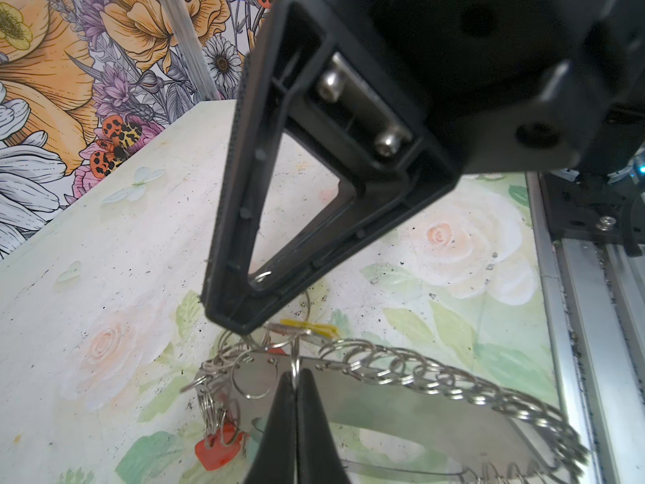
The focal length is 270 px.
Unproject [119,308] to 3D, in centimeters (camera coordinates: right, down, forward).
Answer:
(-23.7, 7.3, 29.8)

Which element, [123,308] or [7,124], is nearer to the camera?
[123,308]

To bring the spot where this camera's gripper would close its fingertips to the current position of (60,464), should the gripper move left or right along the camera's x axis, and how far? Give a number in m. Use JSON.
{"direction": "left", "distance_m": 0.203}

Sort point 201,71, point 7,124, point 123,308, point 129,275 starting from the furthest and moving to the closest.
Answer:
point 201,71
point 7,124
point 129,275
point 123,308

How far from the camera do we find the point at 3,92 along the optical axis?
0.390 m

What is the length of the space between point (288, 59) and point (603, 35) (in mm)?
59

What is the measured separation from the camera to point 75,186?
50.7 centimetres

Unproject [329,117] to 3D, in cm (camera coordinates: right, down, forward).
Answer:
(0.2, -3.1, 7.1)

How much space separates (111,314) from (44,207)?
35.9cm

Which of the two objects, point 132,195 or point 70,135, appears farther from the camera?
point 70,135

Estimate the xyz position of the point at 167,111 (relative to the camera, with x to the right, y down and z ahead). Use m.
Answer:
(-0.413, -0.322, 0.673)

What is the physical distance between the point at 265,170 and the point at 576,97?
0.064 m

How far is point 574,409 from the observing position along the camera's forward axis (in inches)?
7.75

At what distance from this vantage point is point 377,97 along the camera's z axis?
6.6 centimetres

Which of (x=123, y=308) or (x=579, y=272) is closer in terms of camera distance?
(x=579, y=272)

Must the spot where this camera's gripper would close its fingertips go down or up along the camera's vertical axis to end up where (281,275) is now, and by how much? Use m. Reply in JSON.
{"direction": "up", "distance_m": 0.038}

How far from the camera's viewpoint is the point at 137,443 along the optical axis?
0.688 ft

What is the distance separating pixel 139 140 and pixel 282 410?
2.448ft

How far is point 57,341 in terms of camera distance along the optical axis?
11.07 inches

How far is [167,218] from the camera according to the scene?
39.5cm

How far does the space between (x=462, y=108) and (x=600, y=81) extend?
0.074 ft

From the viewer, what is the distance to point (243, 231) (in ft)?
0.241

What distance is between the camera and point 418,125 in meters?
0.070

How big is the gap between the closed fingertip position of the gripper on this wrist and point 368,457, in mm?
132

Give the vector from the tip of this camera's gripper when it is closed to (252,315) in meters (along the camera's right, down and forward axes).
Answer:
(-0.011, -0.027, -0.014)

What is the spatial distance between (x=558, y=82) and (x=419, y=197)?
0.035 metres

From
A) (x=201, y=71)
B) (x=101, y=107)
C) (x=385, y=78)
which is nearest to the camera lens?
(x=385, y=78)
